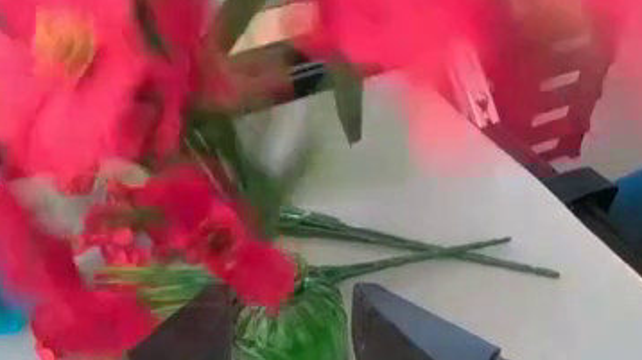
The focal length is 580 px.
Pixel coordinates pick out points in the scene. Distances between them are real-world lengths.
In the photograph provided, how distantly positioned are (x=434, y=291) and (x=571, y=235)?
0.321 ft

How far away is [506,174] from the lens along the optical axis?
0.432 meters

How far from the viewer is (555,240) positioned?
0.385 metres

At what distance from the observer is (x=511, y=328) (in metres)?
0.337

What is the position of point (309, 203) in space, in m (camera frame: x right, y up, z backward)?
(-0.010, -0.017, -0.416)

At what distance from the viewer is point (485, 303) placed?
35.1cm

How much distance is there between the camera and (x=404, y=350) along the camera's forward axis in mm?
81

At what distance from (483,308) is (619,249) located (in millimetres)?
100

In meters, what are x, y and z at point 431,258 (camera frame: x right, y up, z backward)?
(0.068, -0.050, -0.376)

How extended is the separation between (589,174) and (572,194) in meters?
0.026

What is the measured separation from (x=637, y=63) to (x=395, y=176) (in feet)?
5.707

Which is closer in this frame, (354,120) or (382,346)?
(382,346)

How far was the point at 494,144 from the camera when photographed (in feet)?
1.496

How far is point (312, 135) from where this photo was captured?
0.474m

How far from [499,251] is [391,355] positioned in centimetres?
31.1

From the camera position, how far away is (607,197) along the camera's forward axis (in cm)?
41.8

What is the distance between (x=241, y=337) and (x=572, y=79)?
0.492 metres

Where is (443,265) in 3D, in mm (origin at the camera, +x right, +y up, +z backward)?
(75, -54, -372)

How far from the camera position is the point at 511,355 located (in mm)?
325
